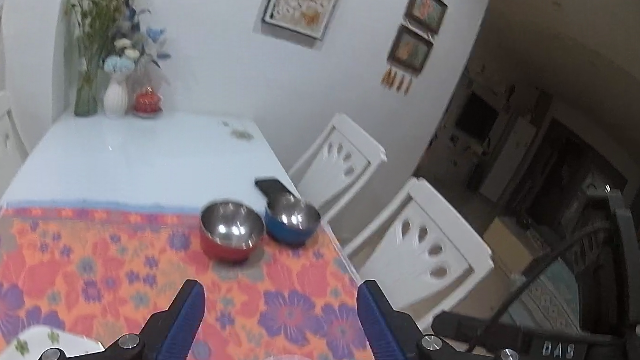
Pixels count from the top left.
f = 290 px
Can you estimate how wide the blue bowl at column 292, row 212 actually is (meters)?
Answer:
0.115 m
please estimate depth for the blue bowl at column 292, row 212
Measure in meters.
Answer:
0.633 m
What's the depth to the floral cloth at column 90, row 273 (meters)?
Answer:
0.385 m
